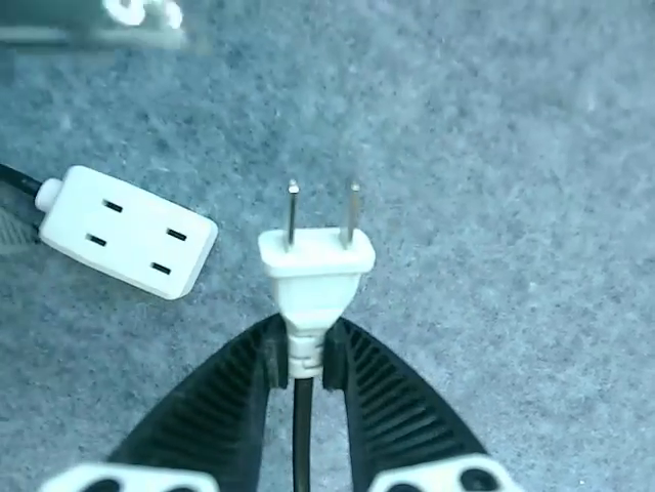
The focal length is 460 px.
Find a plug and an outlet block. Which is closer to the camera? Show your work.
Plug: at (312, 261), depth ≈ 10.4 cm
Outlet block: at (128, 232), depth ≈ 14.8 cm
Comparison: 10.4 < 14.8
Closer: plug
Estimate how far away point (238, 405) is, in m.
0.09
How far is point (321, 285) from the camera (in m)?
0.11
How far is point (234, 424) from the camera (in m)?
0.09
